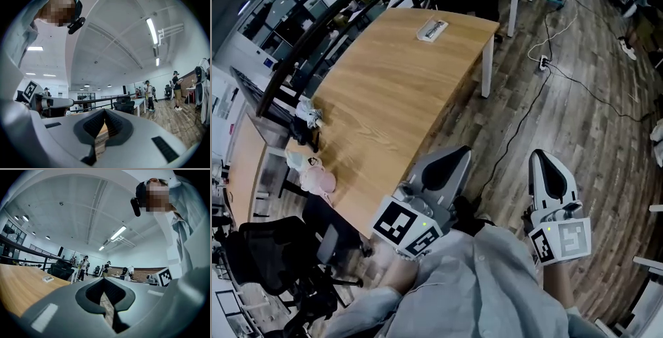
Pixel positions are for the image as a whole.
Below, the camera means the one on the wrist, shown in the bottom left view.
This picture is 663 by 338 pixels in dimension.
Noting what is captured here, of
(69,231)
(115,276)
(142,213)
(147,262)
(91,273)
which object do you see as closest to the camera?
(142,213)

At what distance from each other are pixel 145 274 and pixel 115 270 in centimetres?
256.1

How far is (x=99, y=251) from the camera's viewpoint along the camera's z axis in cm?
588.5

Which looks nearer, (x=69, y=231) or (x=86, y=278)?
(x=86, y=278)

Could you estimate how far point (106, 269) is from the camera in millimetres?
2871

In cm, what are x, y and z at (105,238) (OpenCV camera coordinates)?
(14.3, -115.0, 418.7)

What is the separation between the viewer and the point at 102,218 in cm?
244.3

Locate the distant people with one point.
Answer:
[84, 266]

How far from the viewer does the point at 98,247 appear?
599.9 cm

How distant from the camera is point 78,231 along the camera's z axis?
416.9cm

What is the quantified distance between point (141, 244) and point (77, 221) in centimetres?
452.4

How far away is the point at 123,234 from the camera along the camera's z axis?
9.454ft

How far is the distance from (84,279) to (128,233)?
13.931ft

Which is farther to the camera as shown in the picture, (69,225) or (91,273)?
(91,273)

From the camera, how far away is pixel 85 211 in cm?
218.8

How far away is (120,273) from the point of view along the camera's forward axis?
11.829ft

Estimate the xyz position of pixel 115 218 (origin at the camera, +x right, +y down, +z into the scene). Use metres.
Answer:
(0.492, -1.371, 1.804)

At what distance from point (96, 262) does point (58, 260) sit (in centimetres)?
487.2
